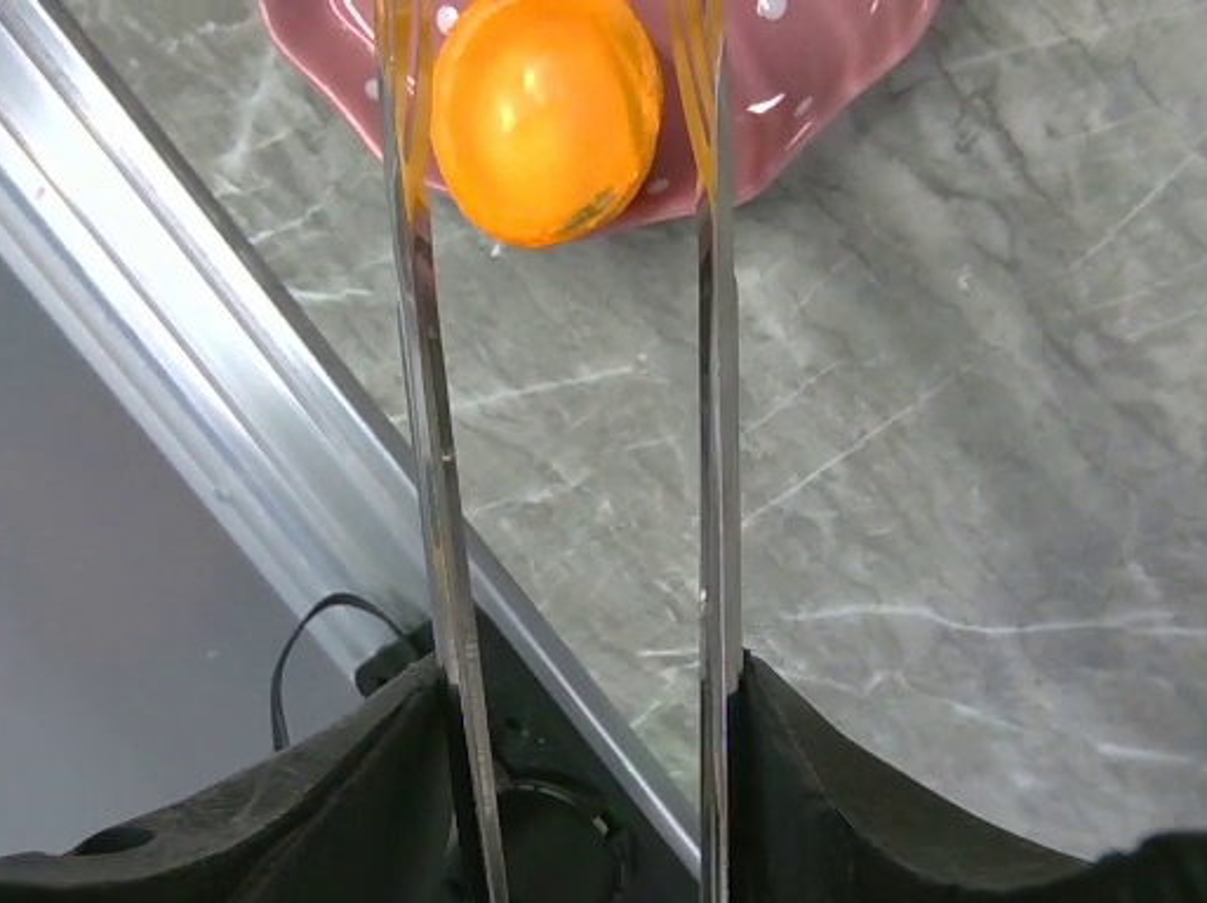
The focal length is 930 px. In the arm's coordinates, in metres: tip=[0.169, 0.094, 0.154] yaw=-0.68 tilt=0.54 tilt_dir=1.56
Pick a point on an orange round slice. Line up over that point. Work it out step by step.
Orange round slice: pixel (544, 83)
Where the gripper would land: (787, 414)
Offset right in the image ≈ -0.054 m
Offset up in the image ≈ 0.087 m
Image right, in the arm's axes = (cos(yaw), sin(yaw)) = (cos(-0.68), sin(-0.68)) = (0.778, -0.629)
Image up, in the arm's axes = (-sin(yaw), cos(yaw)) = (0.629, 0.778)
Move = offset right * image right + offset up * image up = -0.054 * (0.778, -0.629) + 0.087 * (0.629, 0.778) = (0.013, 0.102) m
Goal = tip + move = (0.169, 0.094) + (0.013, 0.102) = (0.182, 0.196) m
Distance to move = sqrt(0.013^2 + 0.102^2) = 0.103 m
Lined up already (within 0.02 m)? 0.103 >= 0.02, so no
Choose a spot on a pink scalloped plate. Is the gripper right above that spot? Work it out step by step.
Pink scalloped plate: pixel (805, 57)
Where the gripper would land: (787, 414)
Offset right in the image ≈ 0.001 m
Offset up in the image ≈ 0.093 m
Image right, in the arm's axes = (cos(yaw), sin(yaw)) = (cos(-0.68), sin(-0.68)) = (0.778, -0.629)
Image up, in the arm's axes = (-sin(yaw), cos(yaw)) = (0.629, 0.778)
Move = offset right * image right + offset up * image up = 0.001 * (0.778, -0.629) + 0.093 * (0.629, 0.778) = (0.059, 0.072) m
Goal = tip + move = (0.169, 0.094) + (0.059, 0.072) = (0.228, 0.166) m
Distance to move = sqrt(0.059^2 + 0.072^2) = 0.093 m
Lined up (within 0.02 m)? 0.093 >= 0.02, so no
